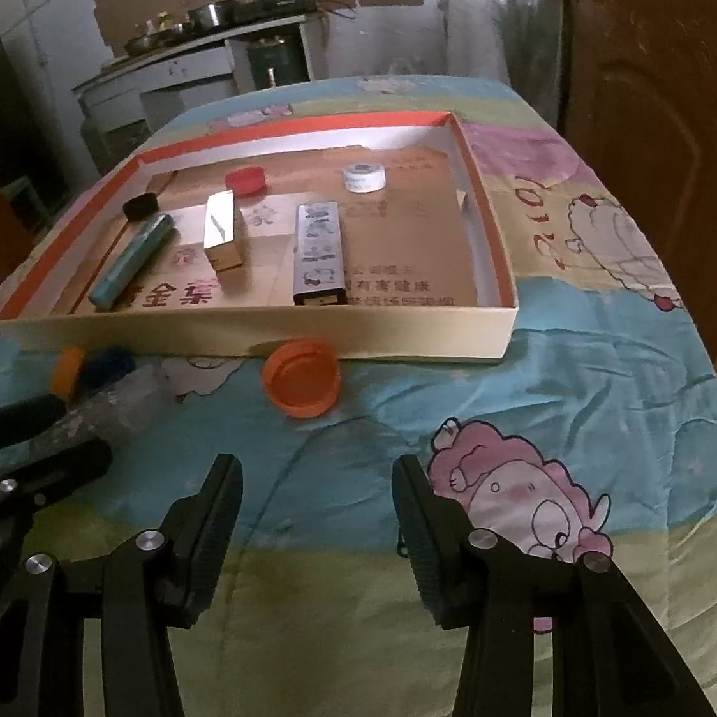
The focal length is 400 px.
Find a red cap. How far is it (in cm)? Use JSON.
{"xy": [251, 179], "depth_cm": 25.9}
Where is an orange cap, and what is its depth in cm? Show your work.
Pixel: (300, 375)
Edge pixels: (295, 340), (306, 418)
Size in pixels = √((306 - 295)² + (418 - 340)²) = 79 px
Actual size ≈ 3.2 cm
Depth = focal length × actual size / size in pixels = 400 × 3.2 / 79 = 16.2 cm
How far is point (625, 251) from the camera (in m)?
0.185
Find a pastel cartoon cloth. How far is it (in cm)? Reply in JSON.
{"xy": [598, 438], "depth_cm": 12.5}
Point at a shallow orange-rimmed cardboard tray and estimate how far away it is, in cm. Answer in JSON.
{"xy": [431, 291], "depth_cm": 18.3}
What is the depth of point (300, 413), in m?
0.150
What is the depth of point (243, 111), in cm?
45.7
